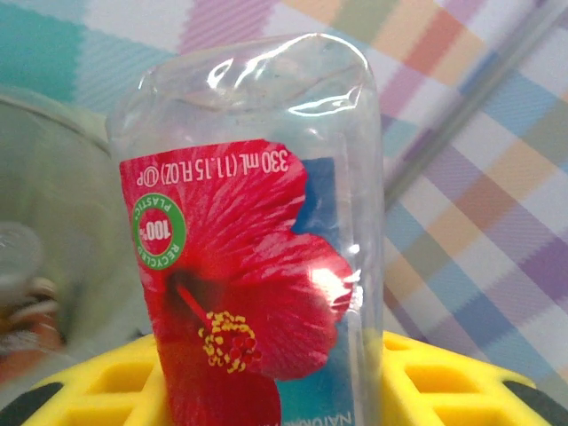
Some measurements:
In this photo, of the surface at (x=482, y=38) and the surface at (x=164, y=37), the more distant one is the surface at (x=482, y=38).
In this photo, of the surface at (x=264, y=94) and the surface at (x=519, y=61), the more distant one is the surface at (x=519, y=61).
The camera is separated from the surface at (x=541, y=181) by 64 centimeters.
